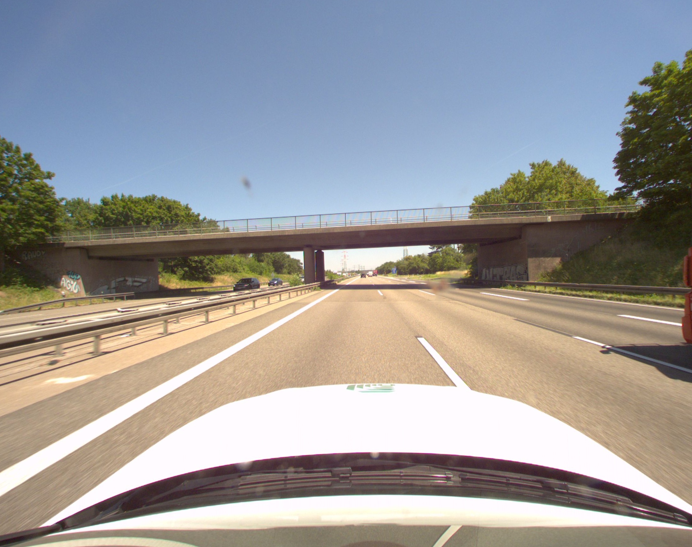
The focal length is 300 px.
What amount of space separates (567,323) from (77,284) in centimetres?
4402

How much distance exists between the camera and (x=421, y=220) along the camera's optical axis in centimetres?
2760

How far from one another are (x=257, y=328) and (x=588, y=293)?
18.8m

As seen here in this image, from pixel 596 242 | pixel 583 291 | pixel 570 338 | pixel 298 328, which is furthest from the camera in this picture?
pixel 596 242

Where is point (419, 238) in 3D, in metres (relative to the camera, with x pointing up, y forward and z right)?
(3.47, 29.44, 7.54)

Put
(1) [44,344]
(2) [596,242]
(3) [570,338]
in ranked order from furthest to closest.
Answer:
(2) [596,242]
(3) [570,338]
(1) [44,344]

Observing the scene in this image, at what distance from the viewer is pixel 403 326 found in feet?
27.6

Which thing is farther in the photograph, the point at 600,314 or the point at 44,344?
the point at 600,314

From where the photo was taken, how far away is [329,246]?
3880 cm

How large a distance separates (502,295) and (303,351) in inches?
693

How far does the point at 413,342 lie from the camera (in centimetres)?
643

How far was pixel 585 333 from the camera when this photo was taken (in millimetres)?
7060

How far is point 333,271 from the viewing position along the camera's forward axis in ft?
199

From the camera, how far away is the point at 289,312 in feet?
40.1

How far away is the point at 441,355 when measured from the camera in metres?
5.41

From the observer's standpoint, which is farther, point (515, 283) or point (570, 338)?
point (515, 283)

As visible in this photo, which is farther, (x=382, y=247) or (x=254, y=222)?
(x=382, y=247)

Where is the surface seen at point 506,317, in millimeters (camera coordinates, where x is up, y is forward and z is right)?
(-1485, 9858, 5542)

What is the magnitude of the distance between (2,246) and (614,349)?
140 feet

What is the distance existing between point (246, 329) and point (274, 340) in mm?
1759

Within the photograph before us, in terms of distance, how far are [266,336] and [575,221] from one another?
29584 millimetres

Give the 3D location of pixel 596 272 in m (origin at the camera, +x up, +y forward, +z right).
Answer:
(0.10, 19.90, 17.84)

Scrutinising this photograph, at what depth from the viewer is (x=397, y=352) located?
5728mm
